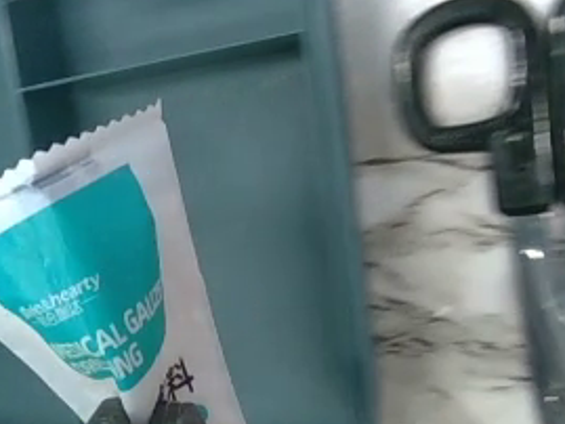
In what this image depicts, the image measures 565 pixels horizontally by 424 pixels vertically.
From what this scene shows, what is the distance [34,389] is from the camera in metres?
0.239

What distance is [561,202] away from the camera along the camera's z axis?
0.608 ft

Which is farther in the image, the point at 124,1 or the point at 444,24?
the point at 124,1

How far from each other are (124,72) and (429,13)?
7.6 centimetres

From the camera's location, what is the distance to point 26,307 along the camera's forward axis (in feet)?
0.421

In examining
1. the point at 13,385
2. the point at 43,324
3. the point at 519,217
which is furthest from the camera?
the point at 13,385

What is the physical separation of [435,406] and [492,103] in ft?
0.236

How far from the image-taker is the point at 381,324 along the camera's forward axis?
0.204 meters

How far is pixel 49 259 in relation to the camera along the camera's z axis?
12.4 cm

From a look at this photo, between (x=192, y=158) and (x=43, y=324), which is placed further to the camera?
(x=192, y=158)

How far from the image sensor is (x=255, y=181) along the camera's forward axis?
0.684ft

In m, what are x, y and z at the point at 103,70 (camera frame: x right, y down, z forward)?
(-0.047, -0.037, 0.217)

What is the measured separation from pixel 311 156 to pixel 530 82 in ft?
0.165

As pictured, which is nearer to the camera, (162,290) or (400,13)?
(162,290)

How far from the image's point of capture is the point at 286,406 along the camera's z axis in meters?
0.213

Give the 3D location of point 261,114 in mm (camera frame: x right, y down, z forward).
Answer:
(-6, -23, 206)

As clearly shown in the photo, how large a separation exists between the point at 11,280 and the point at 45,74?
0.316 ft

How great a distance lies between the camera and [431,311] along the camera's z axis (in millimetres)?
200

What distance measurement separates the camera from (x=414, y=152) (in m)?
0.197

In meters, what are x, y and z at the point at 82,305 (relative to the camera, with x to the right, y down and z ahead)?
(-0.031, 0.015, 0.126)

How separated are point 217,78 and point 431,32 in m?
0.052

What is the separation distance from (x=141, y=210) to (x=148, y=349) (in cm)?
2.3

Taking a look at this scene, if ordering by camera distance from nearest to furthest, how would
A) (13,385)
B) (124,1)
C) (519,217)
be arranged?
(519,217)
(124,1)
(13,385)
